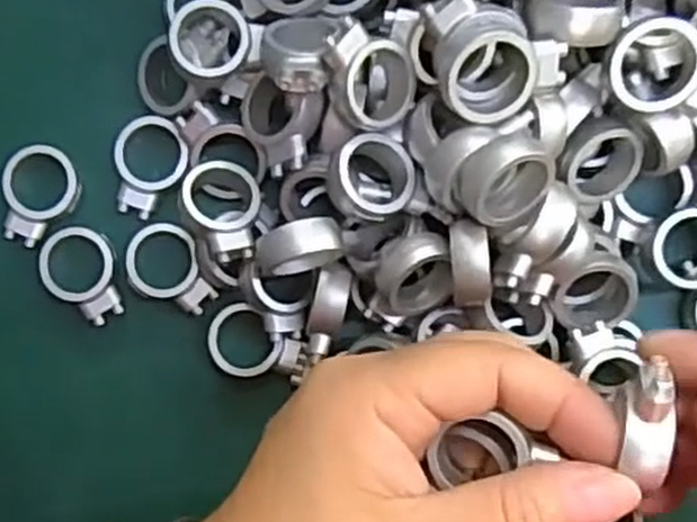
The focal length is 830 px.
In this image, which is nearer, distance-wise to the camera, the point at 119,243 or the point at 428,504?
the point at 428,504

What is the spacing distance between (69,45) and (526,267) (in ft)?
0.564

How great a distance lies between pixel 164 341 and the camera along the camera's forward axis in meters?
0.284

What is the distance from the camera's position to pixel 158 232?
0.282 meters

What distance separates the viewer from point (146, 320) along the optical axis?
284 millimetres

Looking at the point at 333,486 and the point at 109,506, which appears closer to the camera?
the point at 333,486

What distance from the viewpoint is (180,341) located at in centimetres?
28.4

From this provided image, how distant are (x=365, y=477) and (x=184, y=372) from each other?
0.345 ft

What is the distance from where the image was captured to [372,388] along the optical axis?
204 mm

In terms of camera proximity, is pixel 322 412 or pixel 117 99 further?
pixel 117 99

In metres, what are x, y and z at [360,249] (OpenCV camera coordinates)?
(0.003, -0.003, 0.273)

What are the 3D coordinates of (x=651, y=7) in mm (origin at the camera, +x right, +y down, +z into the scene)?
(89, -75, 275)

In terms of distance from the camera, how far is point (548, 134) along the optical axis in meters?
0.259

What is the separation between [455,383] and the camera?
0.671 feet

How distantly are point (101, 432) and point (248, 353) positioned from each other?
0.201ft

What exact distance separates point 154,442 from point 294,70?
135 mm

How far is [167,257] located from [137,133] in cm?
4.4

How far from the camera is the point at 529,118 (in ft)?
0.831

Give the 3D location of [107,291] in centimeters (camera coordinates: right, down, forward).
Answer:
(-8.3, 1.1, 27.8)

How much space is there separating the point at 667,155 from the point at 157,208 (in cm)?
16.2

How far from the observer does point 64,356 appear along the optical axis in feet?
0.939
